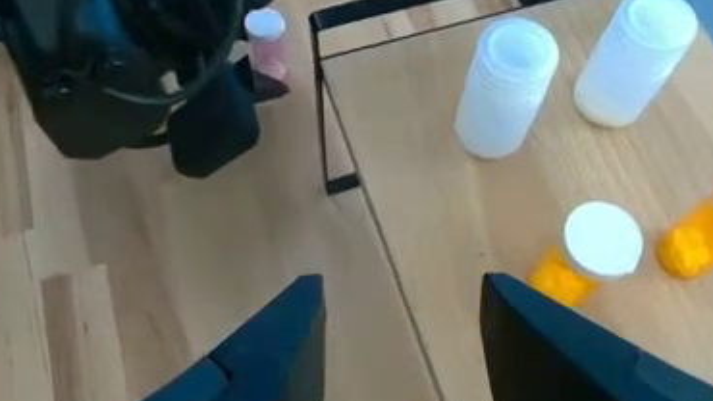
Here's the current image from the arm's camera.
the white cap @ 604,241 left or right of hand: right
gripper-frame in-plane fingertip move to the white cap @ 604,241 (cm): 7.3 right, then 3.3 down
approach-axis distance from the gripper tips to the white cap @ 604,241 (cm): 9.4
